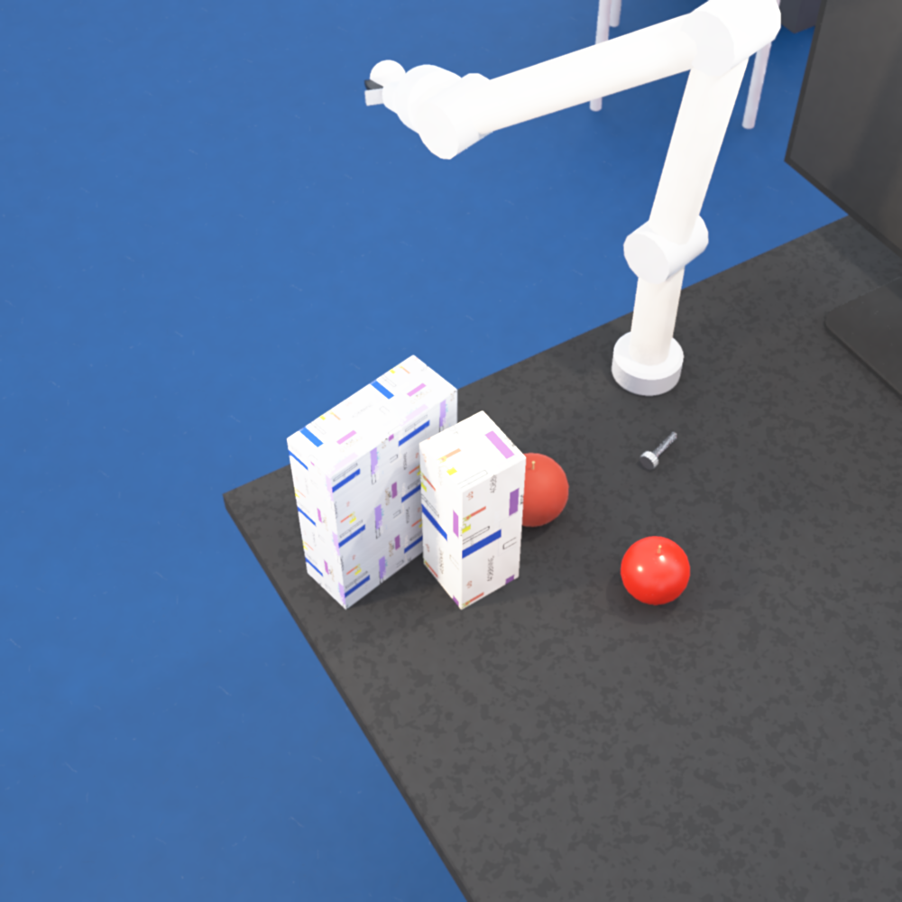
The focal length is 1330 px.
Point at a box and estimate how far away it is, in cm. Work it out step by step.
Location: (472, 508)
Endpoints: (423, 512), (522, 508)
Span in pixels = √((522 - 423)² + (512 - 508)²) = 99 px
Physical span ≈ 9.7 cm
Distance = focal length · physical span / span in pixels = 1330 · 9.7 / 99 = 130.3 cm
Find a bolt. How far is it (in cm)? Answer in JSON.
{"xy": [651, 457], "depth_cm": 143.7}
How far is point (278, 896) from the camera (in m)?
2.060
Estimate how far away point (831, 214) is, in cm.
308.0
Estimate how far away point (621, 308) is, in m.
2.885
